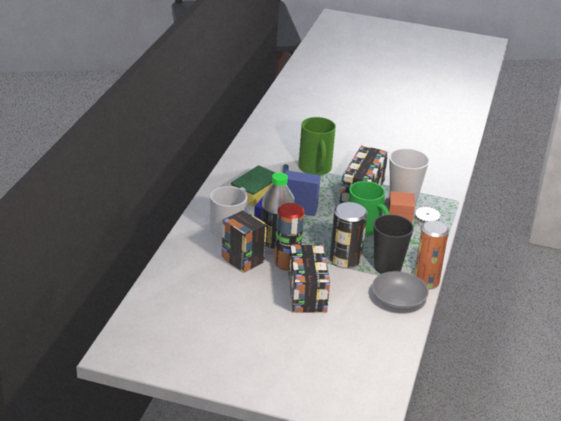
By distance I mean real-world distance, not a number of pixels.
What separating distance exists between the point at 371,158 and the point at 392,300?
419 mm

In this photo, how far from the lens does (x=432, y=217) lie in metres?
2.27

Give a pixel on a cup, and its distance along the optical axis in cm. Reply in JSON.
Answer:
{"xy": [407, 170], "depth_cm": 225.3}

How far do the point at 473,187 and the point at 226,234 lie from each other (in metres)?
1.94

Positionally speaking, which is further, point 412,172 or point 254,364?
point 412,172

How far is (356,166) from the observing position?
229.9 cm

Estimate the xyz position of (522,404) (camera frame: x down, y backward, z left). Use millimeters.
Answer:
(539, -2894, -674)

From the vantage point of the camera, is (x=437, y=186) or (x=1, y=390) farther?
(x=437, y=186)

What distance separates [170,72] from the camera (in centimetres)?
243.6

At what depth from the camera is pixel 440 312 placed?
321.3 centimetres

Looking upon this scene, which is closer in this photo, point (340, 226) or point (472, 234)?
point (340, 226)

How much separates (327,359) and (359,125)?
893 millimetres

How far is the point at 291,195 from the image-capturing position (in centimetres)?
209.3

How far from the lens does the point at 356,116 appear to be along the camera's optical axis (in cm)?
266.0

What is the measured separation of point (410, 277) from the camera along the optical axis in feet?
6.79

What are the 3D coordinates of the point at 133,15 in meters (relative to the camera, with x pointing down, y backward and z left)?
(-0.815, -4.357, 0.615)

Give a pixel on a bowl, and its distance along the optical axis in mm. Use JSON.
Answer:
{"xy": [400, 289], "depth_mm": 2061}

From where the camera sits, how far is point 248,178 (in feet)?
7.59

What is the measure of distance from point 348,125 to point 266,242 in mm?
594
